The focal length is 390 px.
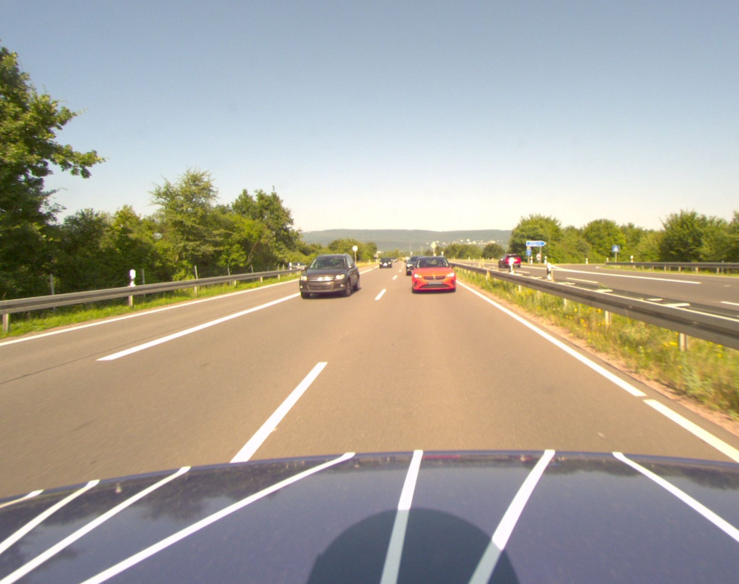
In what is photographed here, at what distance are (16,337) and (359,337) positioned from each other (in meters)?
8.31

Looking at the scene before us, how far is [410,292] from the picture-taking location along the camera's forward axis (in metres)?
16.9

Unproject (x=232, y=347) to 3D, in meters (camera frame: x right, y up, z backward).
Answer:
(-2.52, -1.02, -7.91)

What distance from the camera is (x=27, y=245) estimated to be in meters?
13.3

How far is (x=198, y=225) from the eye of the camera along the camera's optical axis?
80.5 feet

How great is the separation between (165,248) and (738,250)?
3551 cm

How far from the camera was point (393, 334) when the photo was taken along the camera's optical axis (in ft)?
26.8

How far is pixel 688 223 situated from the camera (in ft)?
102

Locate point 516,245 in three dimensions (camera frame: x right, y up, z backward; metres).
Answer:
(25.69, 8.02, -64.25)

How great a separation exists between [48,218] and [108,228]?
5.88 metres

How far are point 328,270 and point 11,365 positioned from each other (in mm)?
9054

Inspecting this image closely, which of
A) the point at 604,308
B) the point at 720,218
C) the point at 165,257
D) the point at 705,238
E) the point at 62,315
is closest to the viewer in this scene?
the point at 604,308

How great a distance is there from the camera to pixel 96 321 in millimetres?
12677

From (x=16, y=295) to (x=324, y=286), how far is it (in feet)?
27.1

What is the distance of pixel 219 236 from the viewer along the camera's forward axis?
27447mm

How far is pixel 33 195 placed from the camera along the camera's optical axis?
47.2 feet

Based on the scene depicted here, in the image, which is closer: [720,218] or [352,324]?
[352,324]

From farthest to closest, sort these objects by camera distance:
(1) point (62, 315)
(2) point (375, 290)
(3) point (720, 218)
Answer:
(3) point (720, 218) > (2) point (375, 290) > (1) point (62, 315)

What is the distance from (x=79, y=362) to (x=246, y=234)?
22.6 m

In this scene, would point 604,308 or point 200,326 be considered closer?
point 604,308

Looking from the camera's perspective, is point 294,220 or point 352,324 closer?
point 352,324

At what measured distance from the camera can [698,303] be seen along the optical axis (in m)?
10.8

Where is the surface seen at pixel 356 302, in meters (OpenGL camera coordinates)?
(-0.35, -0.33, -13.99)
